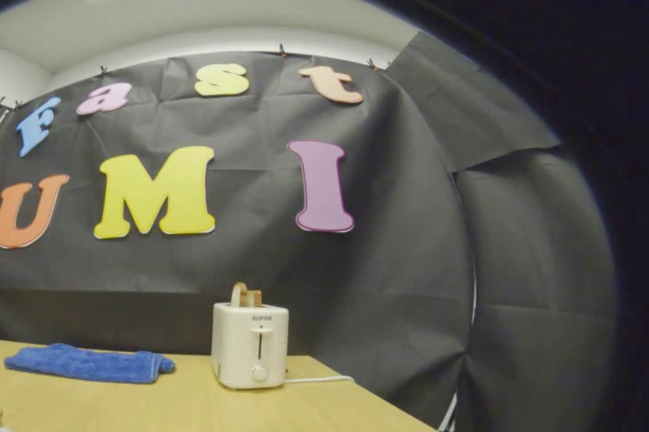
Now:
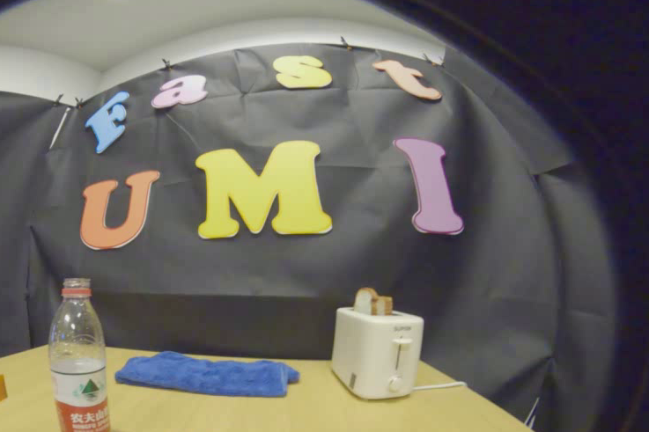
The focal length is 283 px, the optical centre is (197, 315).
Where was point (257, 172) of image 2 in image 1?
[152, 176]
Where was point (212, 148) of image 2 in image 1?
[116, 154]
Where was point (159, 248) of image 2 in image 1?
[59, 247]
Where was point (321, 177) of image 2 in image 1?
[211, 180]
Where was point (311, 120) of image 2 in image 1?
[215, 126]
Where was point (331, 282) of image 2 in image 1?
[211, 279]
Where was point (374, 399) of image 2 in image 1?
[241, 388]
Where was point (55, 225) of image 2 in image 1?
out of view
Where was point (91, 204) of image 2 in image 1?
[6, 205]
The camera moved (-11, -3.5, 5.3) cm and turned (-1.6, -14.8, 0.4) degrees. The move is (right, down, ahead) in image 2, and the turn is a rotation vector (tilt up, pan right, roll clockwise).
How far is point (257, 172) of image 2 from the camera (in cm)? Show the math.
Match in image 1: (152, 176)
Lens distortion: too large to triangulate
Depth: about 67.3 cm
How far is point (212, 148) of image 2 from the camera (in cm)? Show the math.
Match in image 1: (116, 154)
Lens distortion: too large to triangulate
Depth: about 72.4 cm
